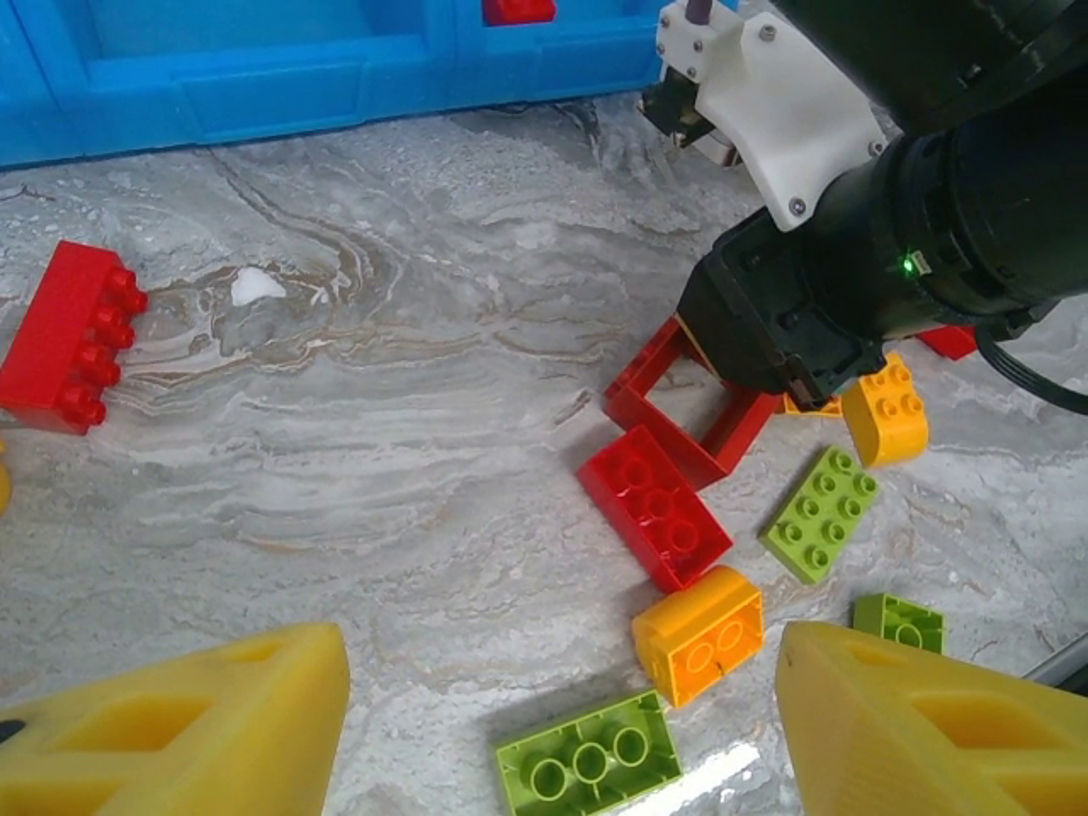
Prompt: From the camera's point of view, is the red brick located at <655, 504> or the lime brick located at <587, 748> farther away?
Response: red brick

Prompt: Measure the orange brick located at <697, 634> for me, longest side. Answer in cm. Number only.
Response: 5.5

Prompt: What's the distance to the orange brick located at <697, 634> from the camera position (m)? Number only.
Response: 0.248

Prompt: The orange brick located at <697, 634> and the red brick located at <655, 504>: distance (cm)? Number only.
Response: 5.5

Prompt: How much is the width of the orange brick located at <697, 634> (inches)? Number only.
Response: 1.5

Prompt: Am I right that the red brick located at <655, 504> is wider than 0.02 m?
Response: Yes.

